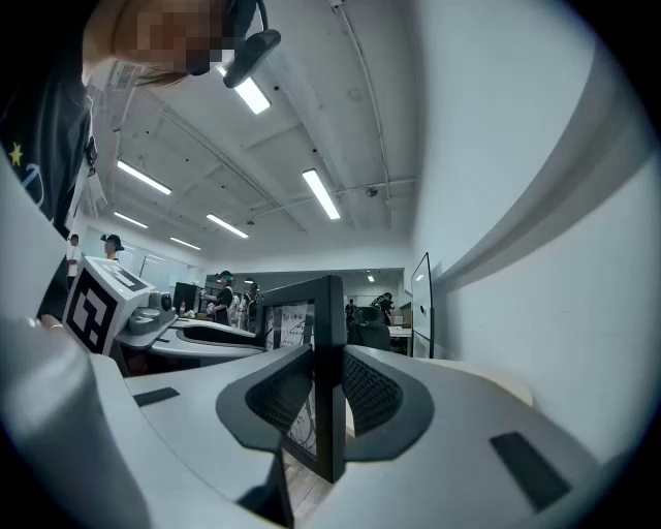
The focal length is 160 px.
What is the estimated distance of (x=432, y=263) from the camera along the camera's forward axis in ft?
5.75

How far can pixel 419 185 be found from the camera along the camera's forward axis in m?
1.96

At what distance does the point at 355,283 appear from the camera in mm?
5615

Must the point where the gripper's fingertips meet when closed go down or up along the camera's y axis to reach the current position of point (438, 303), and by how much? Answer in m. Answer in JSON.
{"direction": "down", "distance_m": 0.501}

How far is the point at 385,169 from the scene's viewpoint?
6.551 feet

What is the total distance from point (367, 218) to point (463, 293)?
9.518ft

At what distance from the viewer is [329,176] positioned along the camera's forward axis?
2701 millimetres

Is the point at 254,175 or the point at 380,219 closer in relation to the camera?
the point at 254,175

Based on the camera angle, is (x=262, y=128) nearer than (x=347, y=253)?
Yes

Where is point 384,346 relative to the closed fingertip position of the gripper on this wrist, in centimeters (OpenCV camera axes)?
(47.6, 62.5, 106.1)

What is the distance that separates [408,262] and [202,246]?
850.6cm

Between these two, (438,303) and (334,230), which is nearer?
(438,303)

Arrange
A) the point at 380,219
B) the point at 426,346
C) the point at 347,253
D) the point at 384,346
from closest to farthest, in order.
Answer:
the point at 384,346 < the point at 426,346 < the point at 380,219 < the point at 347,253

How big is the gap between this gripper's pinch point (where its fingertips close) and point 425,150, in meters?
2.19

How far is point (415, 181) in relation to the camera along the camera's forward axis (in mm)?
2152

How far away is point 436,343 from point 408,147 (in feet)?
9.26

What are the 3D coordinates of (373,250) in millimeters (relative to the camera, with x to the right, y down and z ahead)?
(1168, -386, 3935)

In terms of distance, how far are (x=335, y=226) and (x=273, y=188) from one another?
2.05m

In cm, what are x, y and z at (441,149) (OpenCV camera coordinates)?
(96.3, -99.1, 96.2)

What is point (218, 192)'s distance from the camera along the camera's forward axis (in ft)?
10.85

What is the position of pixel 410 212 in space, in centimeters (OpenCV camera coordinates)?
(177.0, -114.6, 302.6)

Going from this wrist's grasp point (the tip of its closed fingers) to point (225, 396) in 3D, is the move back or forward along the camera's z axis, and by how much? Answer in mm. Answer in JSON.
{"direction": "back", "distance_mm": 64}

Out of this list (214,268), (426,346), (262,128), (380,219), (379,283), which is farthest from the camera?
(214,268)

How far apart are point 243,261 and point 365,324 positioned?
214.34 inches

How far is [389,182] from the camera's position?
2.25 meters

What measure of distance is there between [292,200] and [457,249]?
3387mm

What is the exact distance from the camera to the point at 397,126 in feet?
4.73
